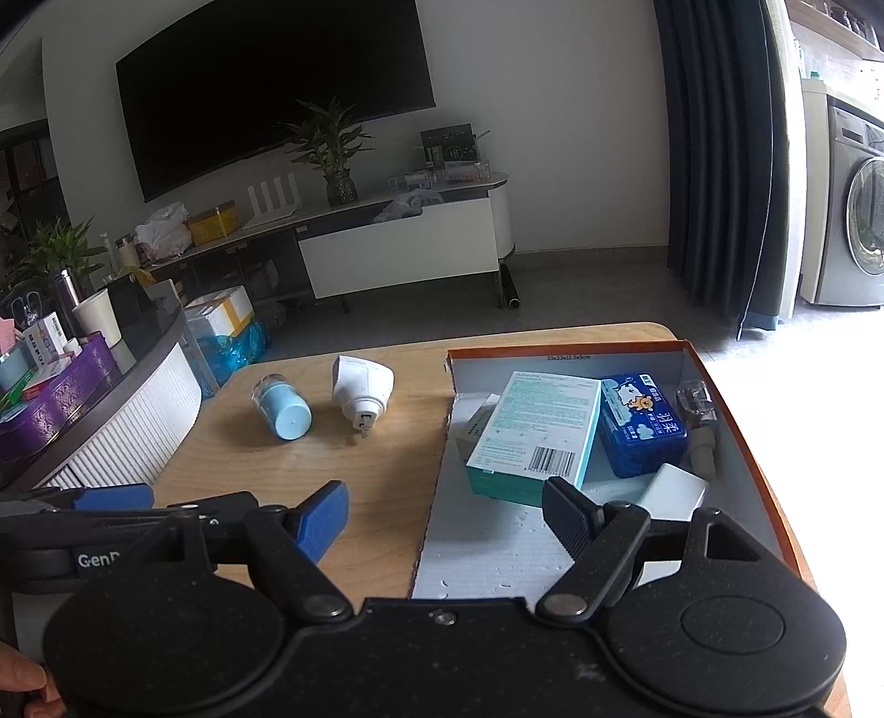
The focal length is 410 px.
Width of the white plug located at column 360, row 382 please. Reply in plain English. -> About 5.1 cm across.
Which is farther away in this picture, the blue tissue pack located at column 642, row 432 or the white plug located at column 360, row 382? Reply in plain English. -> It's the white plug.
Compute the depth of the small box located at column 538, row 434 in camera coordinates. Reply in plain English. -> Around 25.2 cm.
